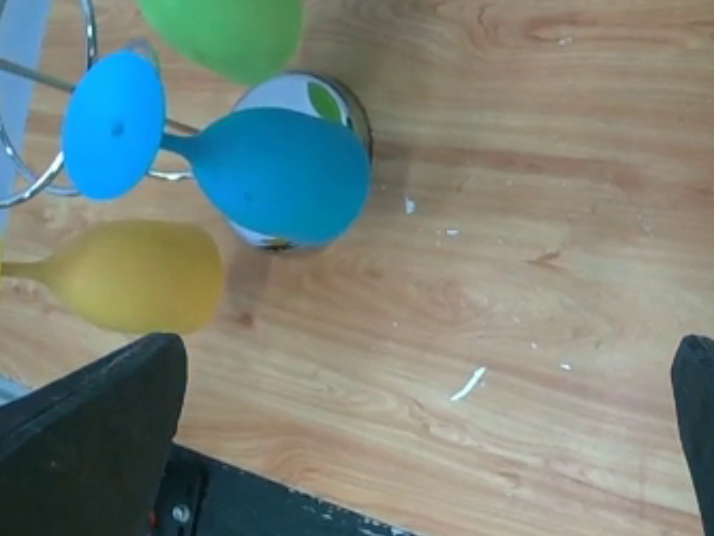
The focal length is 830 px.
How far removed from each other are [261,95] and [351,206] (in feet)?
0.63

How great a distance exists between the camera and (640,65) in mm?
516

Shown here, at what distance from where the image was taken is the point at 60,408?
0.11m

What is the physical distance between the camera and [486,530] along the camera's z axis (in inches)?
21.59

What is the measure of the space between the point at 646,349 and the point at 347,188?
0.694 feet

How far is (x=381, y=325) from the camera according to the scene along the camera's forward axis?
61.3 cm

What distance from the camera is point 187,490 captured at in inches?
27.60

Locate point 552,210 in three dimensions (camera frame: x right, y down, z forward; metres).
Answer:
(0.130, -0.038, 0.542)

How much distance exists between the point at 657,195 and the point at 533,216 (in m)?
0.09

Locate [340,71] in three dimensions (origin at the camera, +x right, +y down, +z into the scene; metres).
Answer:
(-0.011, -0.155, 0.659)

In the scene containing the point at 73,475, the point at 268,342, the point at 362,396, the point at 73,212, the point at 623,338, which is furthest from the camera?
the point at 73,212

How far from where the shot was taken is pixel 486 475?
21.74 inches

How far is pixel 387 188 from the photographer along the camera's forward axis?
2.038 ft

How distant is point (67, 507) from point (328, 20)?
0.60 m

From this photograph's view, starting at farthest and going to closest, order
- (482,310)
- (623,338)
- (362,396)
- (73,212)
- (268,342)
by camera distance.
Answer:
(73,212) → (268,342) → (362,396) → (482,310) → (623,338)

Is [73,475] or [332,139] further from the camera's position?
[332,139]

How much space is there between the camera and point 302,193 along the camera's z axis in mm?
502

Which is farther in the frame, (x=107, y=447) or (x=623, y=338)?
(x=623, y=338)

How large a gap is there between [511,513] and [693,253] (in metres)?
0.20

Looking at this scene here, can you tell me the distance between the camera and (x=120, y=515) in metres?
0.13

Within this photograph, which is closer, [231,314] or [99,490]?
[99,490]

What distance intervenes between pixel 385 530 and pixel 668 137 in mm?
332

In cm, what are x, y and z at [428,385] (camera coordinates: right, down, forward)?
(5.1, 8.2, 58.5)
